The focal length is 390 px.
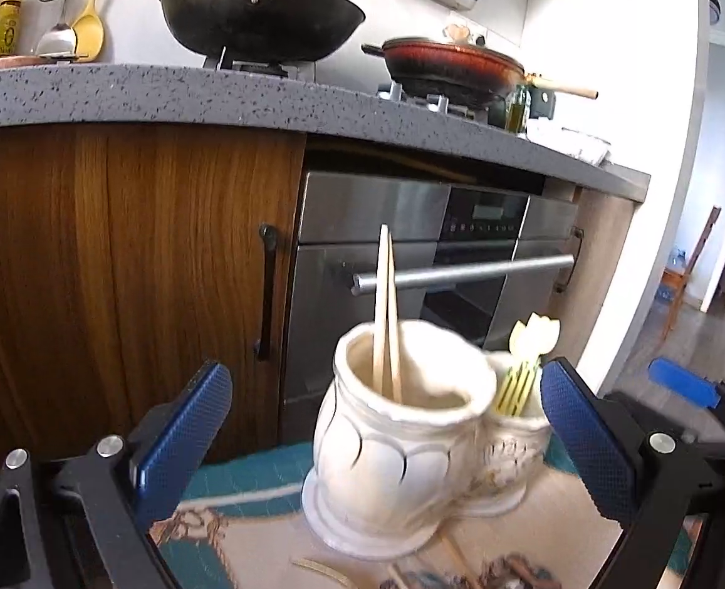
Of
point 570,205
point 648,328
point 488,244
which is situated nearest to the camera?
point 488,244

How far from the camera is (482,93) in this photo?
69.0 cm

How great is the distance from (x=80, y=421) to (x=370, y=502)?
13.80 inches

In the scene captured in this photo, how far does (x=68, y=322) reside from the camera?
0.287m

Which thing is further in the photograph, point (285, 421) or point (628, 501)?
point (285, 421)

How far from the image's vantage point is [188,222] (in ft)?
1.042

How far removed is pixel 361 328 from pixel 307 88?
0.700 ft

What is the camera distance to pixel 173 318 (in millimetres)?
349

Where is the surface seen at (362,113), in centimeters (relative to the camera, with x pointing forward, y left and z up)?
(32.9, 0.1, 16.7)

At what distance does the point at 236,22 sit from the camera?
0.410 metres

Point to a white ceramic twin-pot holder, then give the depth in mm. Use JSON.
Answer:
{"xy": [400, 449], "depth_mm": 172}

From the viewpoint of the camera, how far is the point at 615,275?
3.290 ft

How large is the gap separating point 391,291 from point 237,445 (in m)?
0.370

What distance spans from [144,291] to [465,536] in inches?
13.62

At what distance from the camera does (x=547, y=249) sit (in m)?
0.684

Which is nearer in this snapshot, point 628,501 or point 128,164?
point 628,501

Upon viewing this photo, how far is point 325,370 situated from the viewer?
0.495 meters

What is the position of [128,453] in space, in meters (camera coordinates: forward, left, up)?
(0.068, 0.051, -0.036)
